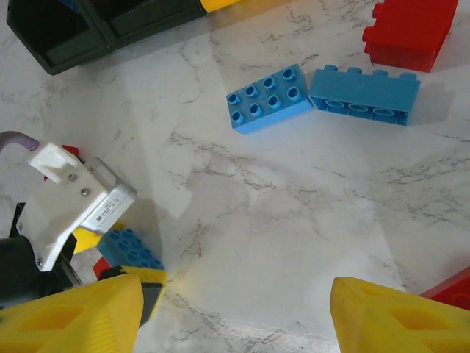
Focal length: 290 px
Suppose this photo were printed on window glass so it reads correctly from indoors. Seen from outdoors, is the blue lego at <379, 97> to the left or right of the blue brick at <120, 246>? Left
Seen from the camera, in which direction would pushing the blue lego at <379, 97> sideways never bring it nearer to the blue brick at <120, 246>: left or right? Right
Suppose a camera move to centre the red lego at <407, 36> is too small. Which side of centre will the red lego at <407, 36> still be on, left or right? Right
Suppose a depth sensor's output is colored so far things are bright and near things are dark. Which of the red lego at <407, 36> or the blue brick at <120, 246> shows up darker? The red lego
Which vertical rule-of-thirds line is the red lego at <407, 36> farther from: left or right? Left
